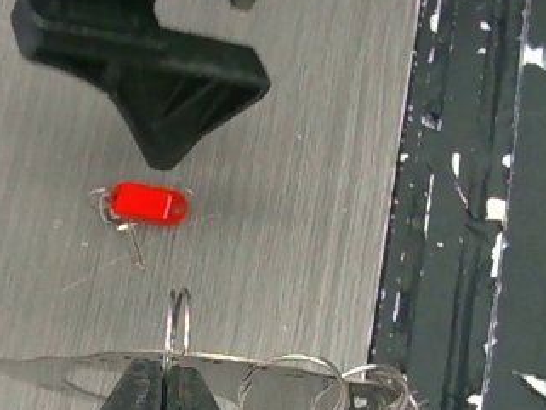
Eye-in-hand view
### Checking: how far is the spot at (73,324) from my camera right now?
16.5 inches

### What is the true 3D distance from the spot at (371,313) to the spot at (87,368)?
6.4 inches

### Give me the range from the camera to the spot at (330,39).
18.5 inches

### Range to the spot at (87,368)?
16.0 inches

